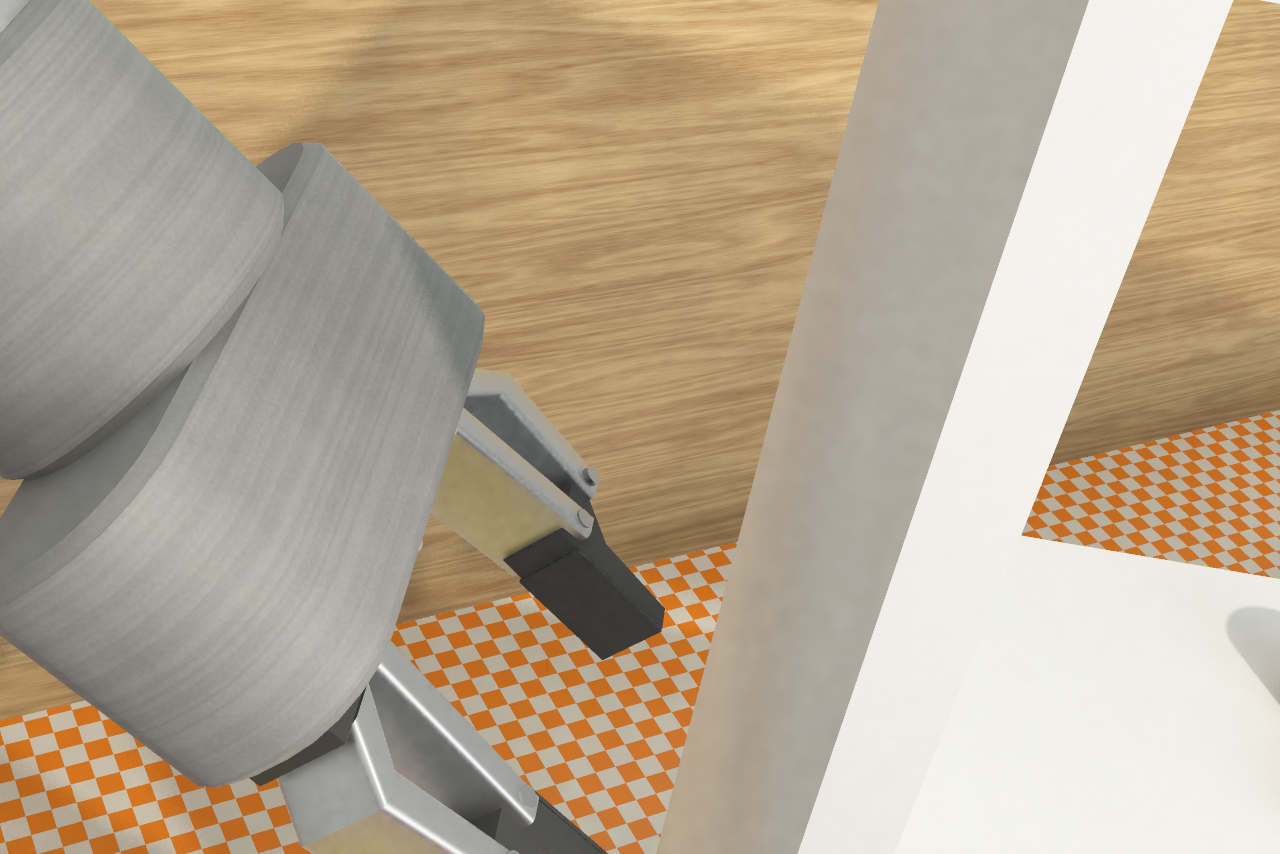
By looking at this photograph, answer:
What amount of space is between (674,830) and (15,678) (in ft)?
1.03

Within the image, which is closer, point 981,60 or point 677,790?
point 981,60

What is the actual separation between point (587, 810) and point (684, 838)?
0.636ft

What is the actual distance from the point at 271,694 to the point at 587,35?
1.234 ft

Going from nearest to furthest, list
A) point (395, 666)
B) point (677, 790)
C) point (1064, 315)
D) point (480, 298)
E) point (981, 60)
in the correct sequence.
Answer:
1. point (1064, 315)
2. point (981, 60)
3. point (395, 666)
4. point (677, 790)
5. point (480, 298)

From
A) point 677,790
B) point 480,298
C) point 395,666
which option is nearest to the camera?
point 395,666

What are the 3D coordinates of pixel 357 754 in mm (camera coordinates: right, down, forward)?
(-48, 56, 288)

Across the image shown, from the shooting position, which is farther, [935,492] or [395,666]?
[395,666]

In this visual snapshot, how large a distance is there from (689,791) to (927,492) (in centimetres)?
24.2

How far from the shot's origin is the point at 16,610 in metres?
0.26

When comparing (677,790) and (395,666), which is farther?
(677,790)

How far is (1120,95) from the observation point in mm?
192

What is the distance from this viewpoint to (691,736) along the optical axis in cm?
47.0

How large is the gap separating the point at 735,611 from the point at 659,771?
253 millimetres

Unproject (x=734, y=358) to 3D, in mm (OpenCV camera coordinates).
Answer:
(41, -30, 740)

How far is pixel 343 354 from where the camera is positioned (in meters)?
0.31

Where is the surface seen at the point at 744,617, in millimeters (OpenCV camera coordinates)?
(25, 45, 397)

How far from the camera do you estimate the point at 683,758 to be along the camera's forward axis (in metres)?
0.48

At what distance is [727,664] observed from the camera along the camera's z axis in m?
0.41

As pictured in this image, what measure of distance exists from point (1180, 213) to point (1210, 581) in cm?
44.5

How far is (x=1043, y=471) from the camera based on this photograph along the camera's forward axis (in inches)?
8.85

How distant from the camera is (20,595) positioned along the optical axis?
0.853 feet

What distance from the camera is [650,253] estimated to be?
678 millimetres
